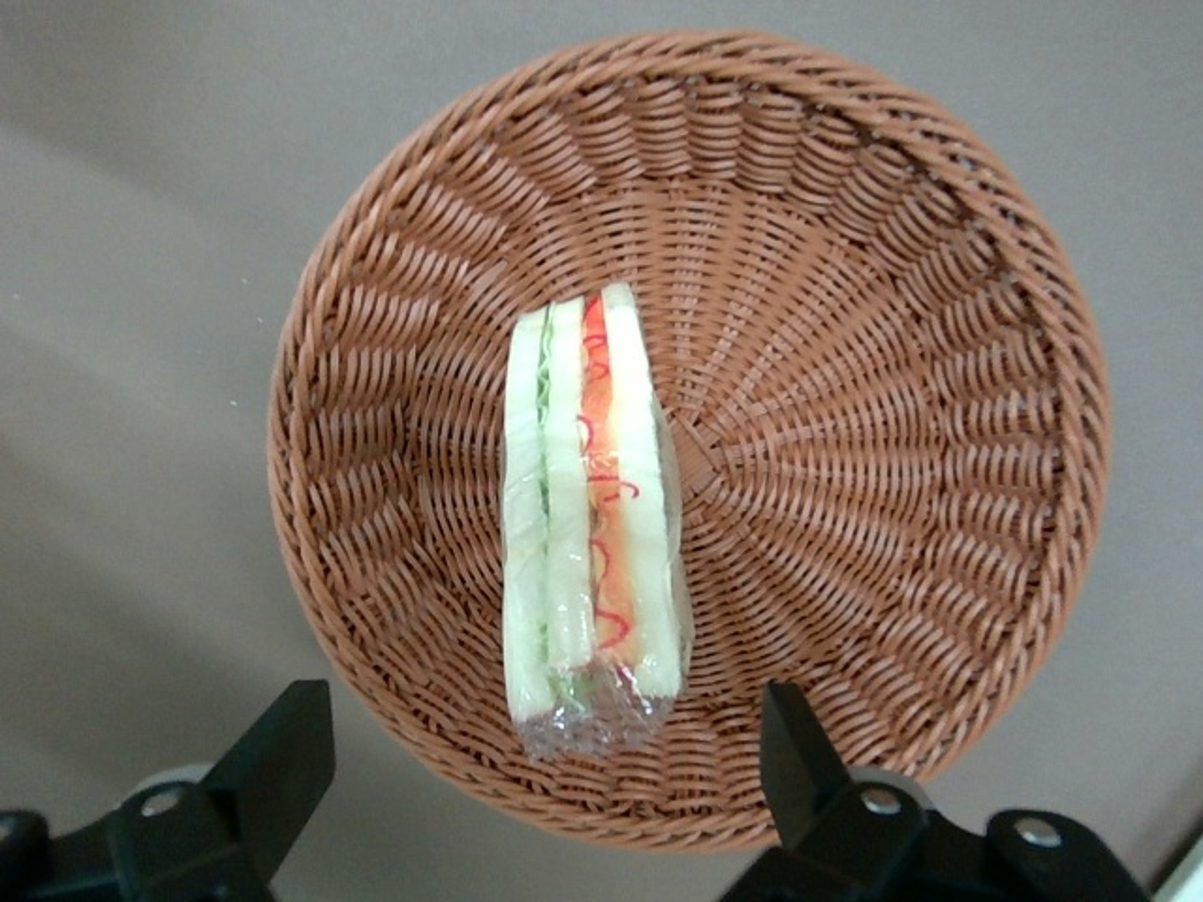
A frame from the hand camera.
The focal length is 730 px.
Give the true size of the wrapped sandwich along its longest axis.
14.6 centimetres
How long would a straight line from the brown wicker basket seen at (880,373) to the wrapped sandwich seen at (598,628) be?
16.0 centimetres
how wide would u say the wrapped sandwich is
5.3 centimetres
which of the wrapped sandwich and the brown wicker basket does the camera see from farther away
the brown wicker basket
